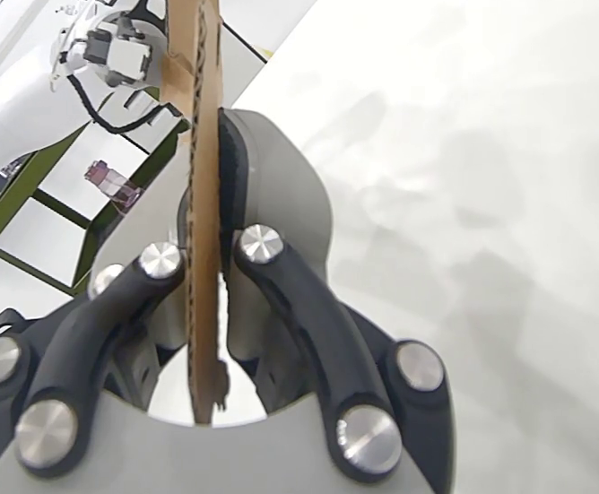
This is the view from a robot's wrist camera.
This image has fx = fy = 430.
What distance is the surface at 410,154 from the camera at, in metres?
0.336

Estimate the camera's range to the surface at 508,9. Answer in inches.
12.8

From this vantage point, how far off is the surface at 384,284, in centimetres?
30.6

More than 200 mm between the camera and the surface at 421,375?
no

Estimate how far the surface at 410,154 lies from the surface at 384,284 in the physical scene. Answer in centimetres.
10.3

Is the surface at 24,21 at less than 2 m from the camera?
no

